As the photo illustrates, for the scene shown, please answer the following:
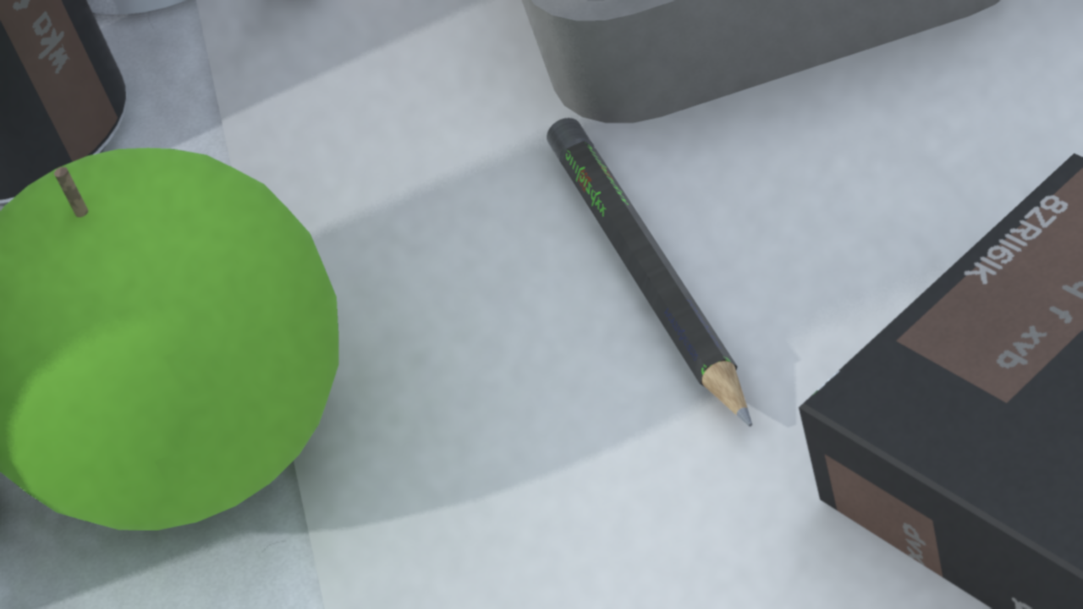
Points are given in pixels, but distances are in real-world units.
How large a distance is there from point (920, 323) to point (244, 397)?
0.12 meters

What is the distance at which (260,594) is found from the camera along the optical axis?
1.450 feet

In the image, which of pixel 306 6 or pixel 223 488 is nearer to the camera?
pixel 223 488

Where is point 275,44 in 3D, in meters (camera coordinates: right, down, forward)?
(-0.063, -0.062, 0.556)

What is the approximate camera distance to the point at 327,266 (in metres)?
0.50

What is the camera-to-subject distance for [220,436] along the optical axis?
419 mm

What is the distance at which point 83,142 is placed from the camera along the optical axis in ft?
1.75

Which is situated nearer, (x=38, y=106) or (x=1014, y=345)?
(x=1014, y=345)

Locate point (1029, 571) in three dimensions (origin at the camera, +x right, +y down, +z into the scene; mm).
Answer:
(79, 43, 380)

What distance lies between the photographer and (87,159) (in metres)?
0.44

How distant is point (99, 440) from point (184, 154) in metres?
0.06

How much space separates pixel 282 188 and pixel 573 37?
7.5 centimetres

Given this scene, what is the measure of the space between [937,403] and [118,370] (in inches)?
5.57

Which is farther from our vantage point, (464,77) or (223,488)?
(464,77)

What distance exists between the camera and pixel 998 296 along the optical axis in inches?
16.22

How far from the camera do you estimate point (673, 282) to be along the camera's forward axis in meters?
0.46

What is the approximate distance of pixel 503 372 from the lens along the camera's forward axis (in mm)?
465
